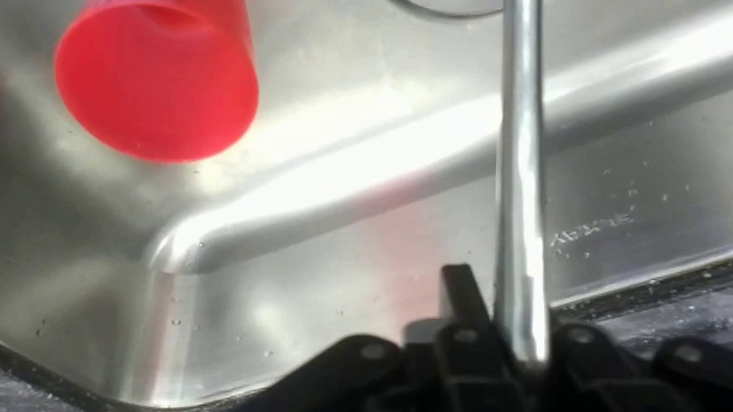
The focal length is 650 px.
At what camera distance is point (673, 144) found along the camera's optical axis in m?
0.33

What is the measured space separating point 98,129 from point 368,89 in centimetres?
14.9

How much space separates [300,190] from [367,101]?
76 mm

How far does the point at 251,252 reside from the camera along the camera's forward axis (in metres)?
0.42

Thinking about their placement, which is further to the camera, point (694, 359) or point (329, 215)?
point (329, 215)

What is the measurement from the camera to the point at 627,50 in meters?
0.34

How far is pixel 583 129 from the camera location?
352mm

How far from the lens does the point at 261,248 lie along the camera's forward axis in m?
0.42

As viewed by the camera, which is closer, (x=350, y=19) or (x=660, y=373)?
(x=660, y=373)

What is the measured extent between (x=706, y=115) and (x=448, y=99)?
0.431ft

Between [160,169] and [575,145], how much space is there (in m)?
0.24

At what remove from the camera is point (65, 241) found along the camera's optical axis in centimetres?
36.0

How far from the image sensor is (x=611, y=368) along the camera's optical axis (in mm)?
115

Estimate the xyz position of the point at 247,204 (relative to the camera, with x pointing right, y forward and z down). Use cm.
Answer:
(-7.6, 41.7, -0.1)

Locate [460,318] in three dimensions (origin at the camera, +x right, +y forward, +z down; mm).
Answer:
(20, 138, 24)

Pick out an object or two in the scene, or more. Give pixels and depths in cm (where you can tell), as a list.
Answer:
- knife (522, 130)
- sink (303, 307): 38.1 cm

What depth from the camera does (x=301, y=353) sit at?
363 mm

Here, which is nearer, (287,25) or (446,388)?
(446,388)
